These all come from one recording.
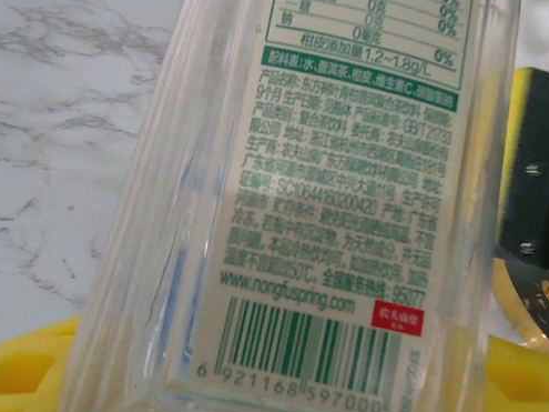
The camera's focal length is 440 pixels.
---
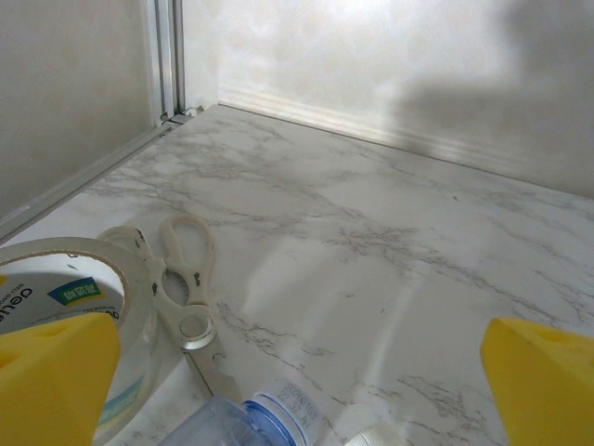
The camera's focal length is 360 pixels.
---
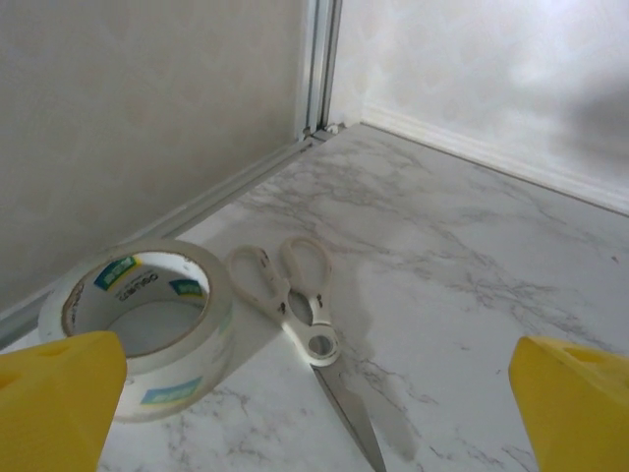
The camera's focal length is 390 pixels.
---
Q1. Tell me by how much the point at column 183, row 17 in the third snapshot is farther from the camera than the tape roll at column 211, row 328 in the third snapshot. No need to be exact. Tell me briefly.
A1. It's 12 cm deeper.

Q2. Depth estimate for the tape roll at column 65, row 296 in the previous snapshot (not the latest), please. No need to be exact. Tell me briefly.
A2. Approximately 21 cm.

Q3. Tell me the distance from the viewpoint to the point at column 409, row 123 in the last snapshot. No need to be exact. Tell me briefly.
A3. Roughly 51 cm from the viewpoint.

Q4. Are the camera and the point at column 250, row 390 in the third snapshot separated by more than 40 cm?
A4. no

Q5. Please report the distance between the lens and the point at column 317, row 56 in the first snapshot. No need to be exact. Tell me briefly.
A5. It's 6 cm away.

